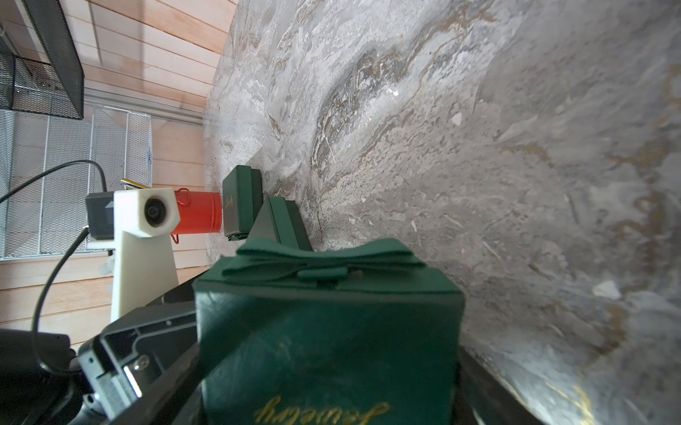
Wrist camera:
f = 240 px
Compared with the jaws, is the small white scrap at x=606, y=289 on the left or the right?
Right.

